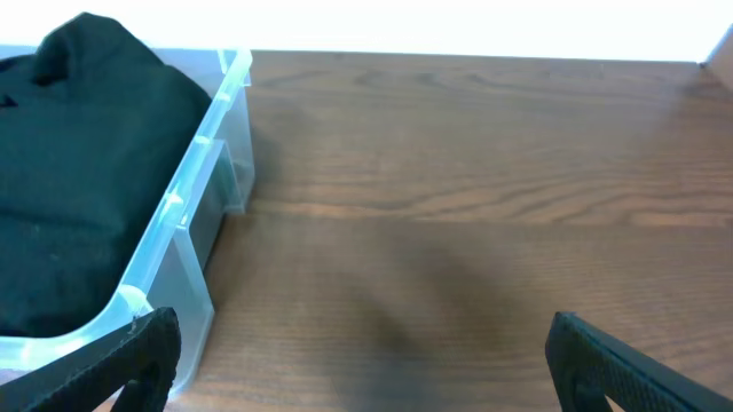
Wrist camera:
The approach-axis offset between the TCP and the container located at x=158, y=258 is 79 millimetres.
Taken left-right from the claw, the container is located 99 millimetres left.
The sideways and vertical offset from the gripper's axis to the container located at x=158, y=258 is 99 millimetres left and 27 millimetres down.
